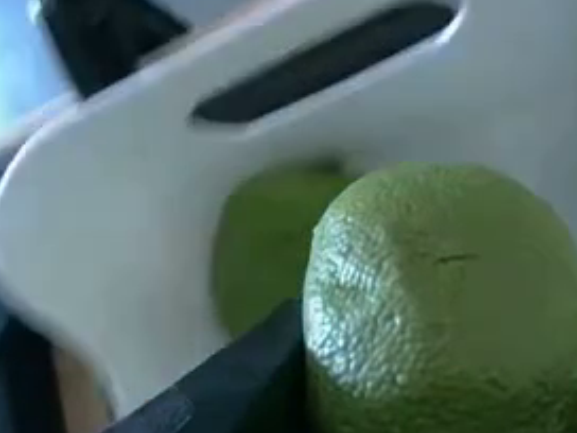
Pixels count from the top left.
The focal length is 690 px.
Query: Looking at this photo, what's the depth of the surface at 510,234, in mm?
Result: 84 millimetres
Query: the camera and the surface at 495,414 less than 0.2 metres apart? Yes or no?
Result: yes
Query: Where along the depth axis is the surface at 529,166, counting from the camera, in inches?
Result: 6.7 inches
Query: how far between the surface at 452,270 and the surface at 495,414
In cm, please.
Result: 1.7 centimetres
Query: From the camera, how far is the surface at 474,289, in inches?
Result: 3.2 inches
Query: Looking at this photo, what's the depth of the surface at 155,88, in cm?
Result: 14.0 centimetres
